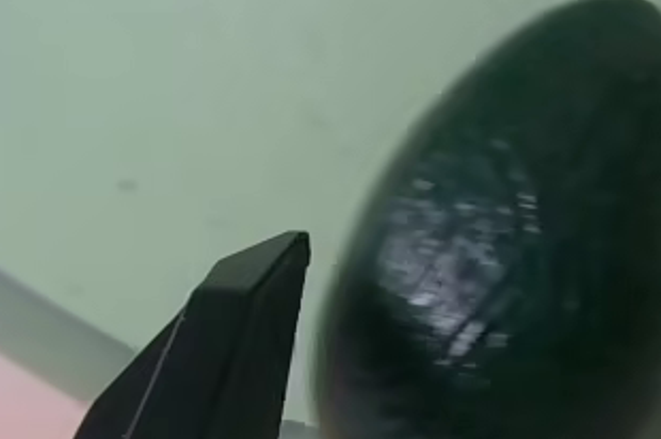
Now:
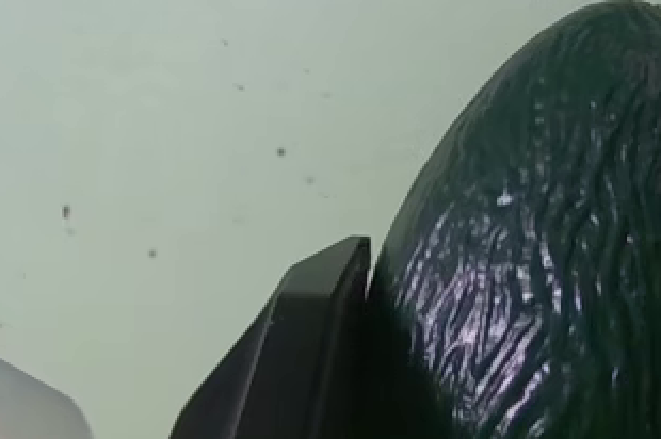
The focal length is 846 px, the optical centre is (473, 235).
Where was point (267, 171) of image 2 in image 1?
[305, 146]
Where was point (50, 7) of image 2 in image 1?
[113, 6]
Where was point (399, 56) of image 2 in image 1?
[417, 36]
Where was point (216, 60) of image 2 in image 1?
[257, 47]
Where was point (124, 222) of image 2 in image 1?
[184, 196]
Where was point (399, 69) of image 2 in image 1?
[417, 48]
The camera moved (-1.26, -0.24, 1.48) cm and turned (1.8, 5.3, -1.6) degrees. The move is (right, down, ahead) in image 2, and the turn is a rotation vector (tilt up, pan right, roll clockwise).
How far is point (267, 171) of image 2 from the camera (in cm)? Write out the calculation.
Match in image 1: (305, 146)
Lens distortion: small
Without the rotation = (305, 146) rotated by (-1.8, -5.3, 1.6) degrees = (225, 165)
Disparity in x = 225 - 267 = -42 px
Pixels from centre = 225 - 473 = -248 px
Depth = (focal length · move right - pixels from centre · move ahead) / disparity = (846 · (-1.26) - (-248) · 1.48) / (-42) = (-1065.96 - (-367.04)) / (-42) = -698.92 / (-42) = 16.6 cm
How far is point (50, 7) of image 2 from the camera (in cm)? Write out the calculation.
Match in image 1: (113, 6)
Lens distortion: small
Without the rotation = (113, 6) rotated by (-1.8, -5.3, 1.6) degrees = (27, 13)
Disparity in x = 27 - 50 = -23 px
Pixels from centre = 27 - 473 = -446 px
Depth = (focal length · move right - pixels from centre · move ahead) / disparity = (846 · (-1.26) - (-446) · 1.48) / (-23) = (-1065.96 - (-660.08)) / (-23) = -405.88 / (-23) = 17.6 cm
